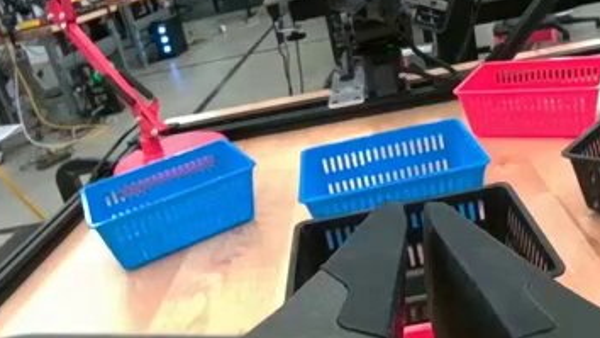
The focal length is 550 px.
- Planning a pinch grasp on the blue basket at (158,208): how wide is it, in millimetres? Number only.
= 137
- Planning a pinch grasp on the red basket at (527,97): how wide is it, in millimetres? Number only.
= 136
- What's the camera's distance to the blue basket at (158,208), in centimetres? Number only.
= 48.1
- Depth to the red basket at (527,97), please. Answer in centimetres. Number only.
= 56.7
